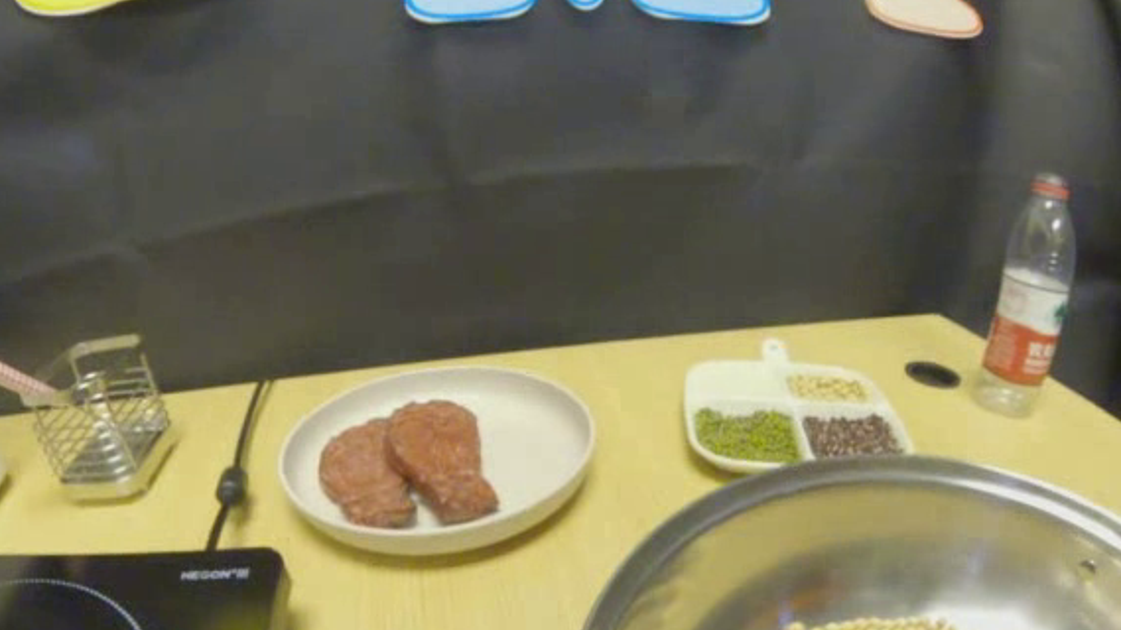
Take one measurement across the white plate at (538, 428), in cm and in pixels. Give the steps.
Actual size: about 21.5 cm
Edge pixels: (280, 460), (588, 460)
Apparent size = 588 - 280 = 308 px
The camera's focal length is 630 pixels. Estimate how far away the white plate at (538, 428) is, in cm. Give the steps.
Distance from the camera = focal length * actual size / apparent size = 630 * 21.5 / 308 = 44.0 cm
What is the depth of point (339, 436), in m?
0.45
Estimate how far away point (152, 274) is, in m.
0.54
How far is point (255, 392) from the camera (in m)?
0.54
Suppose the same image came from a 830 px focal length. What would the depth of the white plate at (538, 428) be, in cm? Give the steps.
Distance from the camera = focal length * actual size / apparent size = 830 * 21.5 / 308 = 57.9 cm
